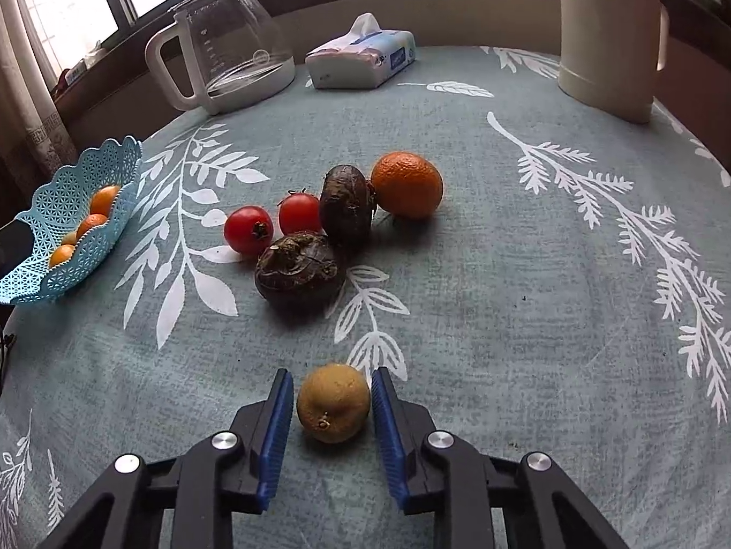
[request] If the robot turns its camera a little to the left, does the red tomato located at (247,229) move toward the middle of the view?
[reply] yes
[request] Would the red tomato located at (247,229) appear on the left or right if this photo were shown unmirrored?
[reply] left
